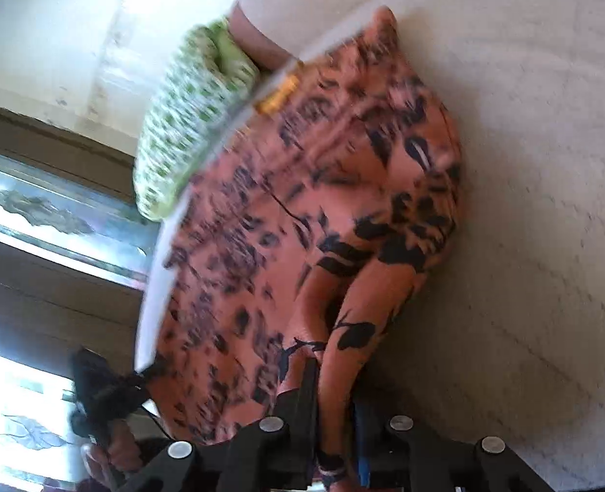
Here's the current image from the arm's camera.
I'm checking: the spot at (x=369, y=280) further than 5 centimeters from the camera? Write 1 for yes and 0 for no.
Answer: 1
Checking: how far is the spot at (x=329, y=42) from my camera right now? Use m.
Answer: Maybe 0.427 meters.
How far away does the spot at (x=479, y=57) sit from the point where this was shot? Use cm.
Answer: Somewhere near 16.8 centimeters.
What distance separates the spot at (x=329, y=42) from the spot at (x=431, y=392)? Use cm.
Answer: Just about 52.3 centimeters.
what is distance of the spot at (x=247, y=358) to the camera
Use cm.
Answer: It's about 22.2 centimeters away.
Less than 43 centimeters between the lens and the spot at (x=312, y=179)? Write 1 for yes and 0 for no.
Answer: 1
